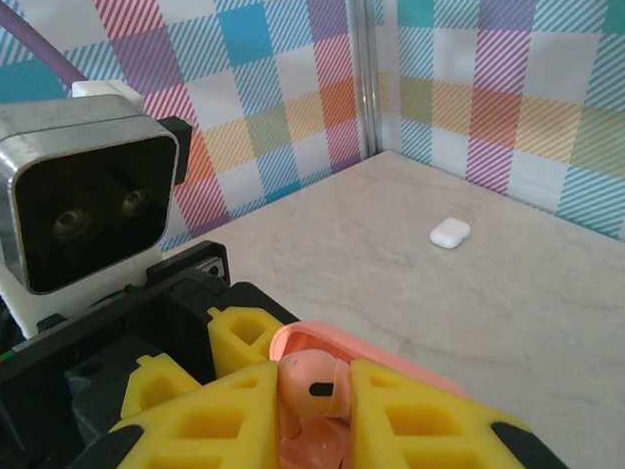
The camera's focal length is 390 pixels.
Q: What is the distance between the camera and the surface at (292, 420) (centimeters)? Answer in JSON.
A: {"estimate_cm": 10.0}
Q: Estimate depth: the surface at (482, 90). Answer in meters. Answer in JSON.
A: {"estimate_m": 0.640}
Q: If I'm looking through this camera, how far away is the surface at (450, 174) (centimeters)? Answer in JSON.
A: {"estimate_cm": 77.0}
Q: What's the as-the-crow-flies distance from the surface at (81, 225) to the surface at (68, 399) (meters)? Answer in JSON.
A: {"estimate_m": 0.055}
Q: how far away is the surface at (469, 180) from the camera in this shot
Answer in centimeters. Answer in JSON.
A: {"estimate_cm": 74.1}
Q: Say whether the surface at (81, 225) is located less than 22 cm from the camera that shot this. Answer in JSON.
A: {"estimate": true}
